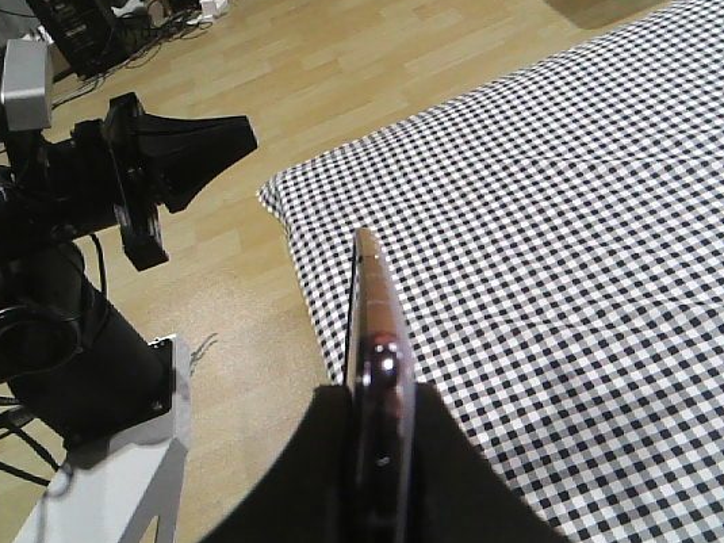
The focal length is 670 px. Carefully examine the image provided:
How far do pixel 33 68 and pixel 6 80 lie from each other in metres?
0.017

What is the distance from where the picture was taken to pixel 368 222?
103.9 centimetres

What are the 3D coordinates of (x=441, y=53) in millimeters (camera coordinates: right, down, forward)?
(297, -801, 2449)

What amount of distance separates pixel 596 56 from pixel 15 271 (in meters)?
1.063

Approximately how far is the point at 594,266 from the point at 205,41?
2.687 metres

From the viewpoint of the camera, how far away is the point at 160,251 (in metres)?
0.408

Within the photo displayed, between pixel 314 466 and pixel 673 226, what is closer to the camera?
pixel 314 466

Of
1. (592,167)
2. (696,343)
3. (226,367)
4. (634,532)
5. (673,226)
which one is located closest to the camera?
(634,532)

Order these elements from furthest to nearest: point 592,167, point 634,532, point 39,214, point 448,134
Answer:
1. point 448,134
2. point 592,167
3. point 634,532
4. point 39,214

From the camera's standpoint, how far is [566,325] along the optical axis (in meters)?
0.820

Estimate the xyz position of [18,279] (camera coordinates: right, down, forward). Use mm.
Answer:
(-217, 5, 432)

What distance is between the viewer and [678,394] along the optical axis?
71.8cm

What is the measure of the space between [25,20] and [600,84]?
320.2 cm

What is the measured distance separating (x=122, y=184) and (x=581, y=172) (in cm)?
76.1

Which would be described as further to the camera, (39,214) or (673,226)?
(673,226)

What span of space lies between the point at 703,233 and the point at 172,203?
0.699 meters

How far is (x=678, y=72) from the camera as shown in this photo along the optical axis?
109.1 cm

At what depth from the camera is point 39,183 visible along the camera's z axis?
41.3cm

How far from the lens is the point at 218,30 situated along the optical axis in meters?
3.165

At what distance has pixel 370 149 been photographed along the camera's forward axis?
1.217m

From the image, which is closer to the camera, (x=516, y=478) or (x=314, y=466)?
(x=314, y=466)

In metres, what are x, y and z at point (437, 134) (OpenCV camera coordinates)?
(0.135, -0.241, 1.171)

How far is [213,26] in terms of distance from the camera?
10.525 feet
